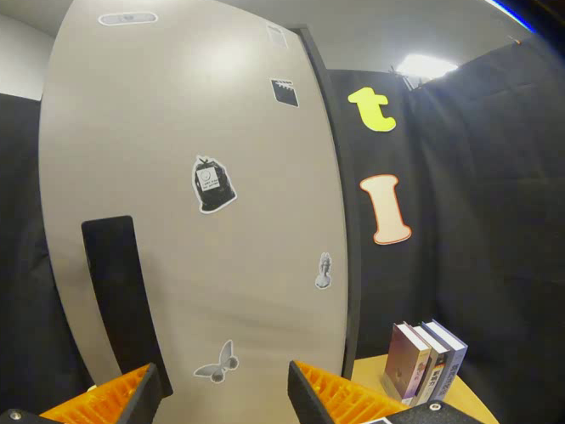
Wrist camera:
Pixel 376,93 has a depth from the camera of 113 centimeters.
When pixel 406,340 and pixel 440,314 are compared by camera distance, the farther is pixel 440,314.
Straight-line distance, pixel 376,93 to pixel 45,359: 185 centimeters.
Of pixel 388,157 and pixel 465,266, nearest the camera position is pixel 465,266.
